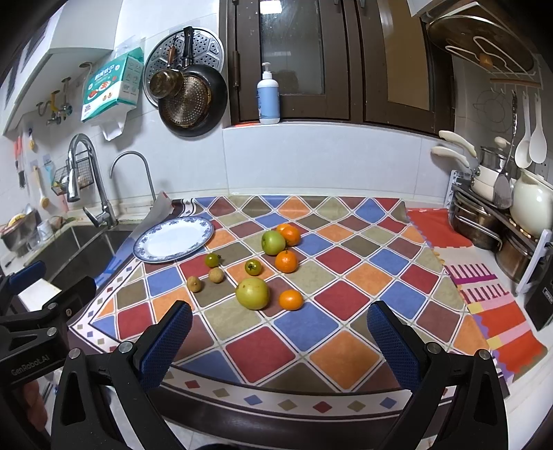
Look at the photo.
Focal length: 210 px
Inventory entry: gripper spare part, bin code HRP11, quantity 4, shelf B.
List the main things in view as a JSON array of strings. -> ["fruits", "plate", "tiled counter", "sink", "faucets", "frying pans", "blue and white bottle", "pots", "ladles", "striped cloth", "cabinets", "robot arms"]
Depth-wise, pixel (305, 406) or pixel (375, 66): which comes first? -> pixel (305, 406)
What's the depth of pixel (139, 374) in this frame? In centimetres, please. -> 5.3 cm
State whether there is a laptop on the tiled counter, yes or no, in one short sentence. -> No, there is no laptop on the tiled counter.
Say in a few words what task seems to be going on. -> Picking up or sorting fruit
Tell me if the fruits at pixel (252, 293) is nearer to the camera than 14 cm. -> no
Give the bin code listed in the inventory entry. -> HRP11
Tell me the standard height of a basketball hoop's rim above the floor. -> 10 feet (about 3.05 m)
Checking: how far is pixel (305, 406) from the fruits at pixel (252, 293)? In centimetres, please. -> 16.9 cm
